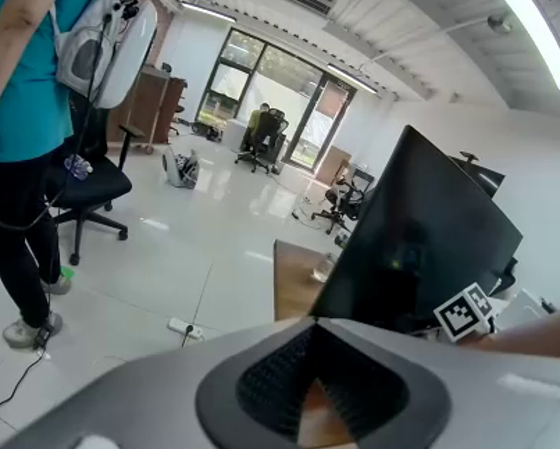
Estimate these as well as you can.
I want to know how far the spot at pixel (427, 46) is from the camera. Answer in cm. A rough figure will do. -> Around 181 cm
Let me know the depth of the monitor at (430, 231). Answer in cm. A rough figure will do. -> Around 29 cm
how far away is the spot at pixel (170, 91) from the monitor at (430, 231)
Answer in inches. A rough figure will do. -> Around 115 in
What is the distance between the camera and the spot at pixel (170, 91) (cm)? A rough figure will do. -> Around 215 cm
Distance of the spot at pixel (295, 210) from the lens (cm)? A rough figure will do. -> Around 292 cm
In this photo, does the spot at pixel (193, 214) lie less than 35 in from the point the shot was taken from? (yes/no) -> No
